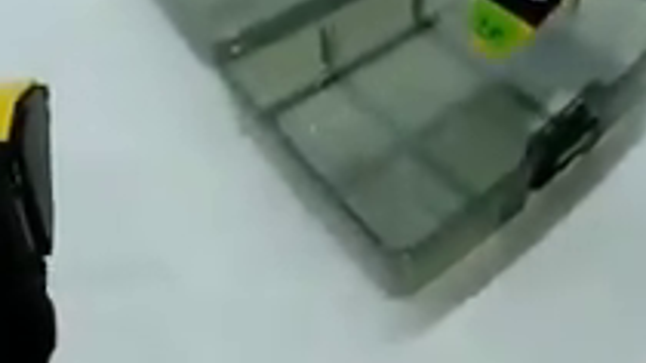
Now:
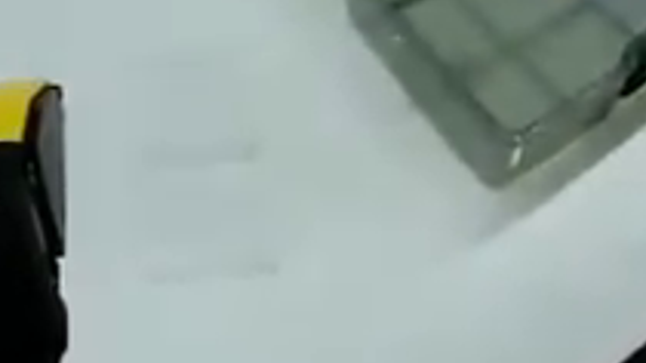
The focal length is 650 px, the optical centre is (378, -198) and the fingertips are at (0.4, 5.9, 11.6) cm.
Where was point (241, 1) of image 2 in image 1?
[126, 110]
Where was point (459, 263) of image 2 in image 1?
out of view
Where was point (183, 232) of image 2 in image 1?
[80, 358]
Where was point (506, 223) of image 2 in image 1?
[415, 336]
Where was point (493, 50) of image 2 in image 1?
[388, 149]
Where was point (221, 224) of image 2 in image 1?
[118, 349]
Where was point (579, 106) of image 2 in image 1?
[489, 202]
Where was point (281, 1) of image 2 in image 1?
[167, 108]
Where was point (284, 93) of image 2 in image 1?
[172, 209]
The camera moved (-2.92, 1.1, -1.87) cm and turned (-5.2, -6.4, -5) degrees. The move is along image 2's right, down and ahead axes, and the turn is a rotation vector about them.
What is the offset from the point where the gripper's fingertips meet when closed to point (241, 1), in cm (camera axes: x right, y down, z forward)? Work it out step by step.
In image 1: (126, 110)
Lens distortion: too large to triangulate
Estimated depth ≈ 29.1 cm
Right of the camera ≈ -6.5 cm
Down from the camera ≈ 9.4 cm
Offset = (right, down, depth) − fingertips = (-6.5, 9.4, 29.1) − (0.4, 5.9, 11.6) = (-6.9, 3.5, 17.5) cm
Between the fingers? no
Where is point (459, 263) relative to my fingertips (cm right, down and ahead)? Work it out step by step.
In image 1: out of view, so can't triangulate
Estimated depth ≈ 18.1 cm
Right of the camera ≈ 2.8 cm
Down from the camera ≈ 15.8 cm
Offset = (right, down, depth) − fingertips = (2.8, 15.8, 18.1) − (0.4, 5.9, 11.6) = (2.4, 9.9, 6.5) cm
Between the fingers? no
